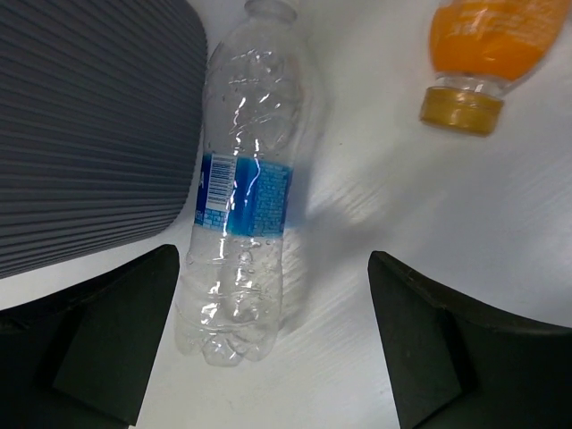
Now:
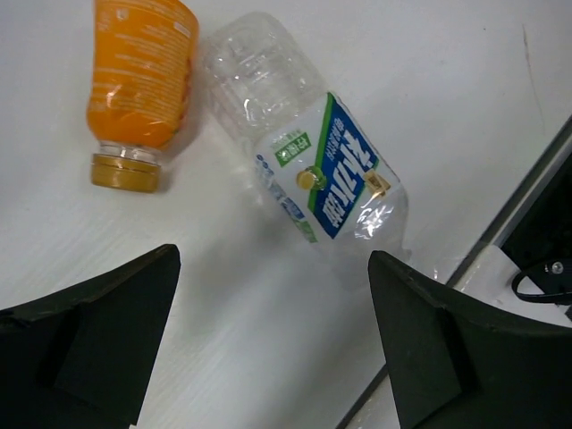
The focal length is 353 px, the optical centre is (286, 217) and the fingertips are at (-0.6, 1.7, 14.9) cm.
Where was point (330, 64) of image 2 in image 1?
out of view
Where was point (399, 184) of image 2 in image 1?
out of view
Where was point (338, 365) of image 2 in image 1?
out of view
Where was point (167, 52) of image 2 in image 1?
out of view
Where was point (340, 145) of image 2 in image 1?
out of view
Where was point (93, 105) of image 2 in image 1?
[460, 27]
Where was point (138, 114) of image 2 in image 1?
[508, 37]
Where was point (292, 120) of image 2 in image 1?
out of view
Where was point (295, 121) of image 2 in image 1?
out of view
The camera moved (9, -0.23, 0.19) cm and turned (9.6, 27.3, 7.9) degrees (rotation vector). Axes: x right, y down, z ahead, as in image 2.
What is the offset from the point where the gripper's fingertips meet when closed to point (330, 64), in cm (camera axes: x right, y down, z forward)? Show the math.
In image 1: out of view, so can't triangulate
Depth ≈ 27.8 cm
Right of the camera ≈ 3.5 cm
Down from the camera ≈ -12.2 cm
From the fingertips = (right, down, depth) - fingertips = (3.5, -12.2, 27.8) - (-0.6, 1.7, 14.9) = (4.1, -13.9, 12.9) cm
Between the fingers? no
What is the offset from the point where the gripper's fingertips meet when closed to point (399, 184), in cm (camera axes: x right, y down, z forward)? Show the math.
In image 1: out of view, so can't triangulate
Depth ≈ 21.1 cm
Right of the camera = (x - centre x) * depth / focal length = (399 - 286) * 21.1 / 353 = 6.8 cm
Down from the camera = (y - centre y) * depth / focal length = (184 - 217) * 21.1 / 353 = -2.0 cm
From the fingertips = (right, down, depth) - fingertips = (6.8, -2.0, 21.1) - (-0.6, 1.7, 14.9) = (7.4, -3.7, 6.2) cm
Between the fingers? no
